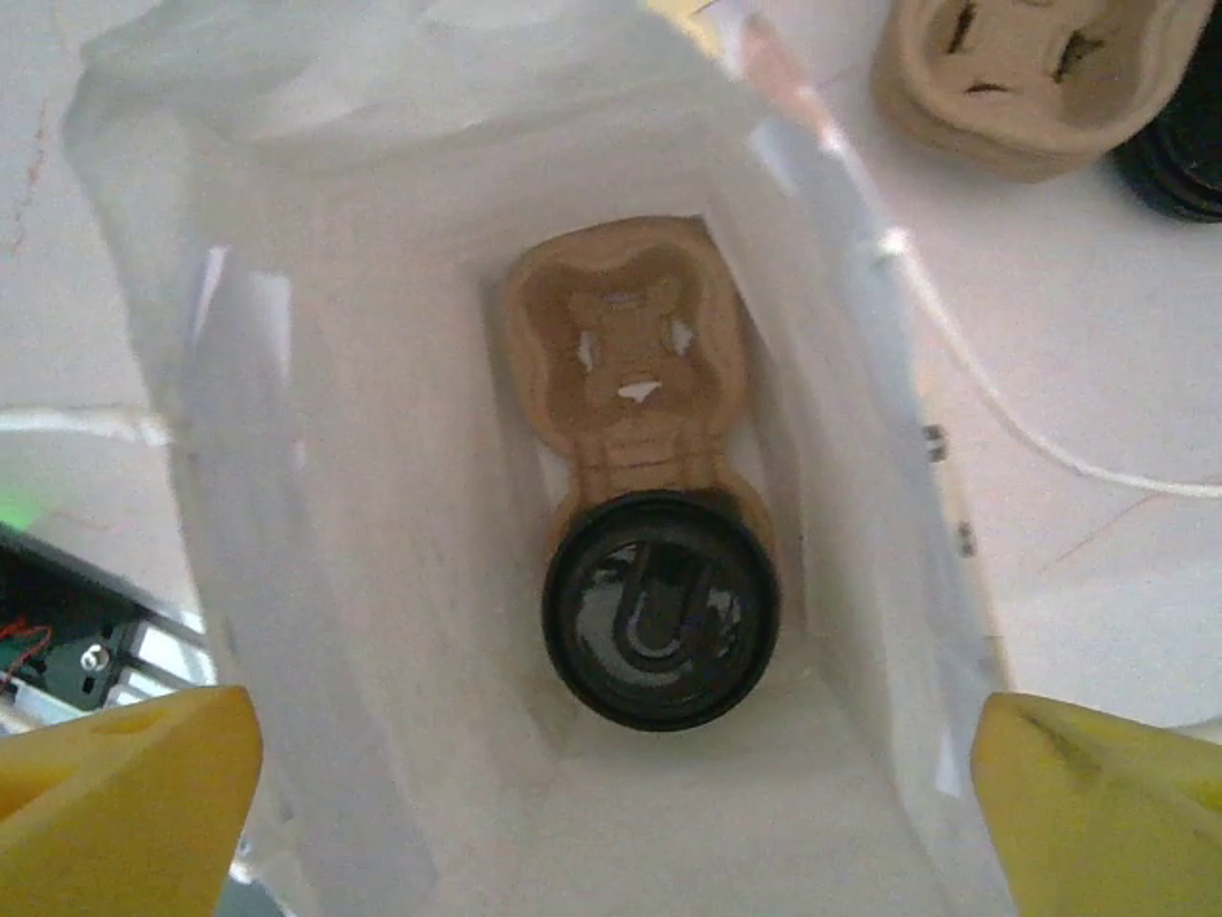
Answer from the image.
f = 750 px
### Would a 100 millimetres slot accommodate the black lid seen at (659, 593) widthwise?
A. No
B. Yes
B. Yes

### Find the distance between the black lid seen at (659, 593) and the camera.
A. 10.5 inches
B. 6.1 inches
A. 10.5 inches

